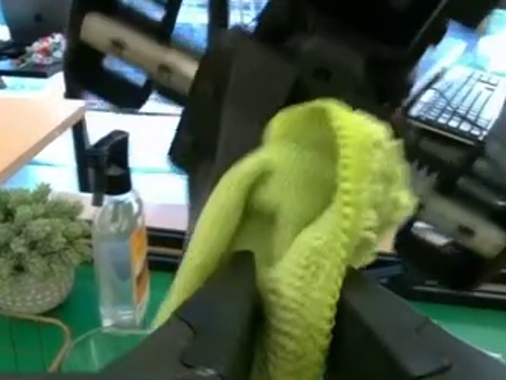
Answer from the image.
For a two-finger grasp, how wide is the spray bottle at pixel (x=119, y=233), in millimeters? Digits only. 50
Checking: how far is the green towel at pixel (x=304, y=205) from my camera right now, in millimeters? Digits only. 101
